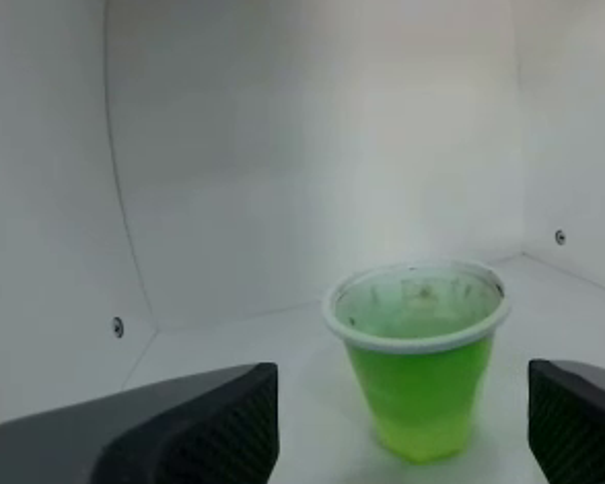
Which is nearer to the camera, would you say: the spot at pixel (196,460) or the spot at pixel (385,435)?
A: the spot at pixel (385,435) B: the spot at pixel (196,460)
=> B
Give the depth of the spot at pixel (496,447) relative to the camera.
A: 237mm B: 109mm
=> B
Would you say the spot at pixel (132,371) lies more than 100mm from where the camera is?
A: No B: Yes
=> B
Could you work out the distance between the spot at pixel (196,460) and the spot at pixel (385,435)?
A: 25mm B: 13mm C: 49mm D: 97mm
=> D
